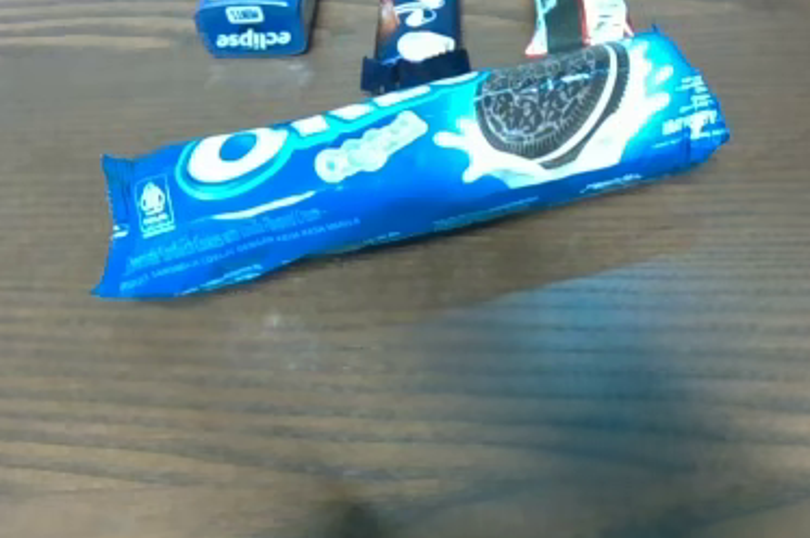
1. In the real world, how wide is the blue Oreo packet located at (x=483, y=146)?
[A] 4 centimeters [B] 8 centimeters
A
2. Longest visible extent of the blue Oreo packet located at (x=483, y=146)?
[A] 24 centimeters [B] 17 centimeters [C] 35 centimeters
B
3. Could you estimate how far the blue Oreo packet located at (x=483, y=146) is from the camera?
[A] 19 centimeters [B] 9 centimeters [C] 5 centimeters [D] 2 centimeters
A
